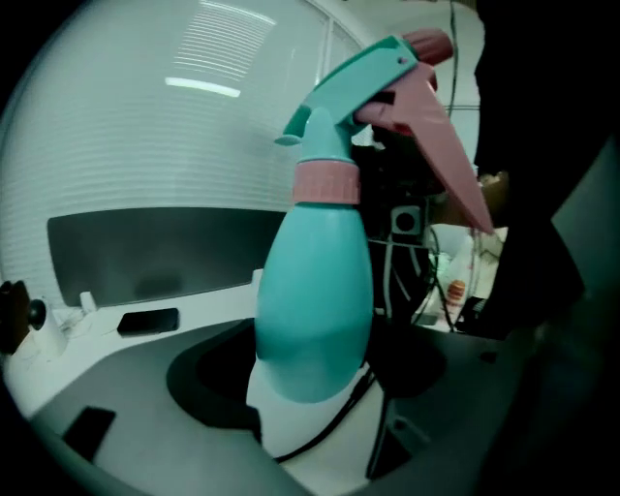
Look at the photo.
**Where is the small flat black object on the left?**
It is on the white desk, in front of the dark panel.

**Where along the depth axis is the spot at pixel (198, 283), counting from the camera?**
Roughly 14.4 in.

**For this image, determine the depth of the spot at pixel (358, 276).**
Roughly 2.3 in.

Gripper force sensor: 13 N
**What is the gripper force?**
13 N

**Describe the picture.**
A fisheye view shows a teal and pink spray bottle up close, with a white desk, a dark panel, cables and window blinds behind it.

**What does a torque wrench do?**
It tightens a bolt or nut to a chosen torque.

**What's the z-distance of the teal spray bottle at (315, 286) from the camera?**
Roughly 2.1 in.

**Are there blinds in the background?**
Yes, there are.

